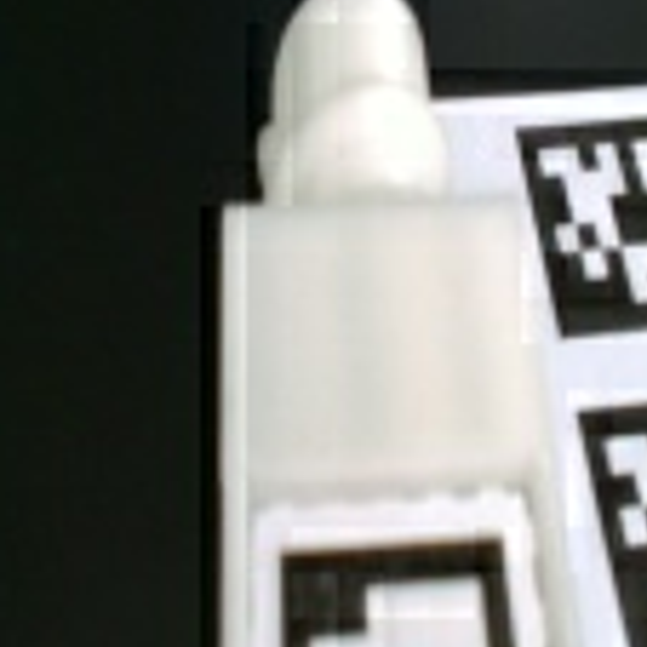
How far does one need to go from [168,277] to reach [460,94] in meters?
0.099

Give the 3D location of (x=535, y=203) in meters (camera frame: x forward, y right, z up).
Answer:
(0.269, 0.063, 0.020)

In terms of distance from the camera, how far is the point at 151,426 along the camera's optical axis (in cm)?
23.3

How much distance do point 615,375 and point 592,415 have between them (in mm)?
11

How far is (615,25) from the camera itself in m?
0.303

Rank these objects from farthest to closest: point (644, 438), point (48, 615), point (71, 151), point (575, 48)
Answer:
point (575, 48) > point (71, 151) > point (644, 438) > point (48, 615)

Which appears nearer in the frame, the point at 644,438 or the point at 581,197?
the point at 644,438

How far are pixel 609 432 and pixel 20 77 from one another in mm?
183

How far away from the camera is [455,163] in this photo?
0.274 metres

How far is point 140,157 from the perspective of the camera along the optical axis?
0.269 metres

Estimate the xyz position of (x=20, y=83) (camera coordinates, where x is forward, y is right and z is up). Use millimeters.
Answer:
(278, -92, 41)

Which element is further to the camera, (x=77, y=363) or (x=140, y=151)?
(x=140, y=151)

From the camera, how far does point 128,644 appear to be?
0.210 metres

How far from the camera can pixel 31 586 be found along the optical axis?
214 millimetres

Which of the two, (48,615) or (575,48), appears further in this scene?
(575,48)

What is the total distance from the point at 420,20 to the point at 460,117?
2.9 centimetres

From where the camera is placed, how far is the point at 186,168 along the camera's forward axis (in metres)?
0.268

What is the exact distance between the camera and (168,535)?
221mm

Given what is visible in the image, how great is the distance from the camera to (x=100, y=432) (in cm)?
23.1

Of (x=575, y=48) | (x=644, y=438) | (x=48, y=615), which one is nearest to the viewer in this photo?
(x=48, y=615)

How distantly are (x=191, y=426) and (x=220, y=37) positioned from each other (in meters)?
0.088

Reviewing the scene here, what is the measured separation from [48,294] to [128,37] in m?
0.063

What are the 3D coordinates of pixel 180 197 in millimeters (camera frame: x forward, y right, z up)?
(264, -42, 21)
